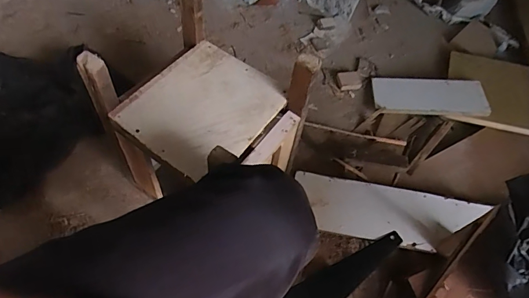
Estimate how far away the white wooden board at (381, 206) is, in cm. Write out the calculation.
Edge pixels: (294, 175), (486, 213)
Physical size ~ 39.4 cm
Size in the image = sqrt((486 - 294)**2 + (213 - 175)**2) = 196 px
Focal length ~ 380 px
Distance = focal length * physical size / size in the image = 380 * 39.4 / 196 = 76.4 cm
